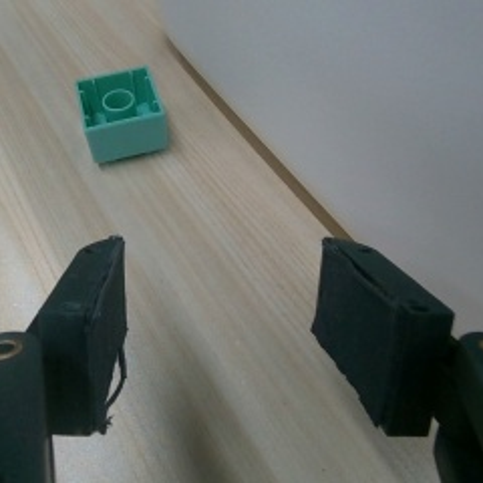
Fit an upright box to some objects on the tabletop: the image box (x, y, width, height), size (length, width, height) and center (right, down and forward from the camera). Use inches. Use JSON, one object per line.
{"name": "green toy block", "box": [76, 66, 93, 97], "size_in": [1.3, 1.3, 0.8], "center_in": [-2.0, -2.0, 7.1]}

